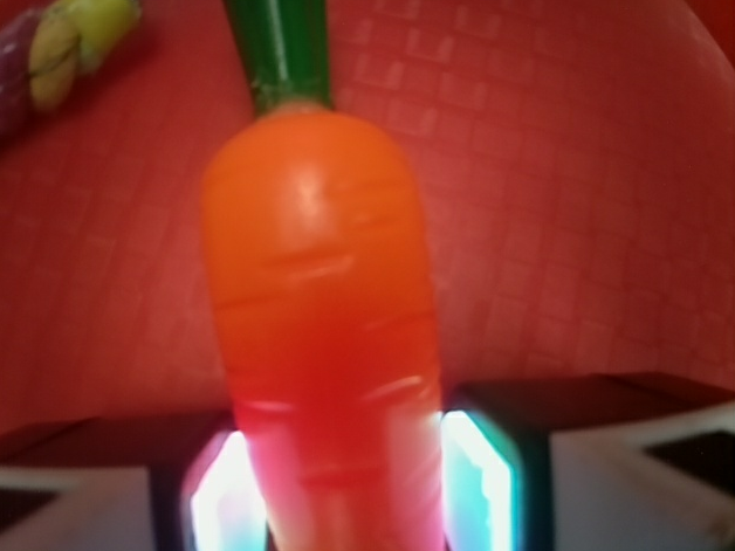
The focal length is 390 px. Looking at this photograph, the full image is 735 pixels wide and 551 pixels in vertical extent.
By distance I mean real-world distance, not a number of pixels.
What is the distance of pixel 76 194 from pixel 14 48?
28 millimetres

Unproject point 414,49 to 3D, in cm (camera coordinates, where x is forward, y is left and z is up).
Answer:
(7.5, -0.9, 4.4)

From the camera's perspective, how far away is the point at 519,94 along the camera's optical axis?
76 millimetres

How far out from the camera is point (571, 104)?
7.7 cm

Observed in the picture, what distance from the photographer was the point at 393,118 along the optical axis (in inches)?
2.92

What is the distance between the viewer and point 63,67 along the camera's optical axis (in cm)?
6.3

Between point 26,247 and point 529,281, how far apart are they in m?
0.10

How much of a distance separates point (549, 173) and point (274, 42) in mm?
56

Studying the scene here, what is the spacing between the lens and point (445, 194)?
2.89 inches

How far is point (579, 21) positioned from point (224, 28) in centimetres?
7.4

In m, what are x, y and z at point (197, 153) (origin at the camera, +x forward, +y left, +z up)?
(0.070, 0.032, 0.023)

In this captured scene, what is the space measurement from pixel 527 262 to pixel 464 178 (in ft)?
0.07

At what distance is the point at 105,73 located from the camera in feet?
0.23

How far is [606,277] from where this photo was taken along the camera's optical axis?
0.245ft

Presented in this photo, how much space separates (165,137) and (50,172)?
0.02 m

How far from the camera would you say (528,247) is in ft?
0.24

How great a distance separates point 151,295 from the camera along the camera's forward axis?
67 millimetres

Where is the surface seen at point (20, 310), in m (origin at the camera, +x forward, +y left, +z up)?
(0.065, 0.065, -0.007)
